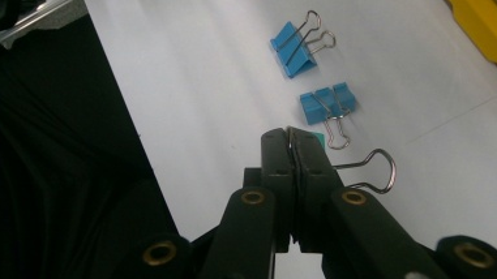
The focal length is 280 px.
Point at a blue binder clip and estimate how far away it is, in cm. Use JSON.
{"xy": [288, 43], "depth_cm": 25.4}
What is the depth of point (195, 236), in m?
0.246
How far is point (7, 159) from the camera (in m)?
0.312
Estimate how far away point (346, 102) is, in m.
0.237
